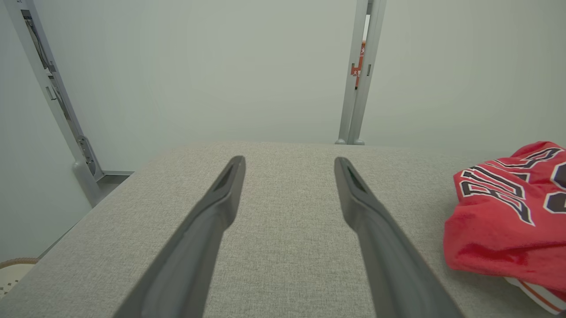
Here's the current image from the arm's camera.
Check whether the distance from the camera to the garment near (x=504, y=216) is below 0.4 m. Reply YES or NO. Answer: YES
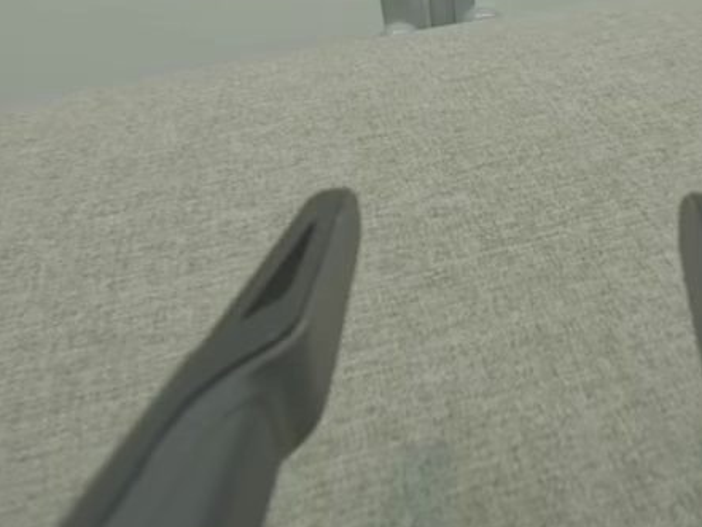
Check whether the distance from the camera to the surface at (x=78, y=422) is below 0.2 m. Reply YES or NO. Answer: YES
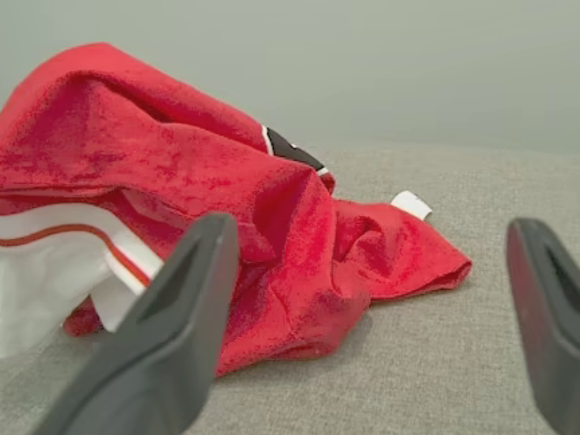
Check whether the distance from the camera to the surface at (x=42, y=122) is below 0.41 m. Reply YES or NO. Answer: YES
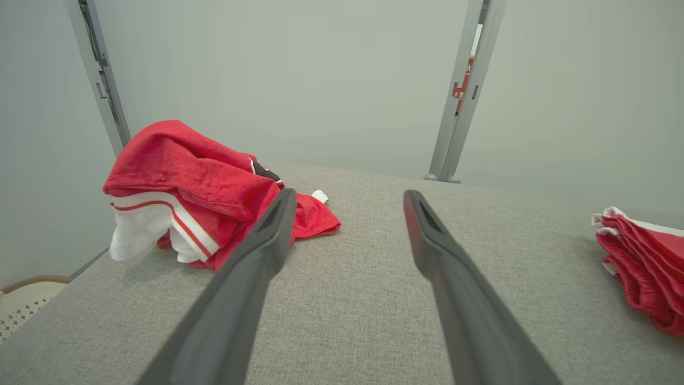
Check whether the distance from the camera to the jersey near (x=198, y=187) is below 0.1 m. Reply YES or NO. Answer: NO
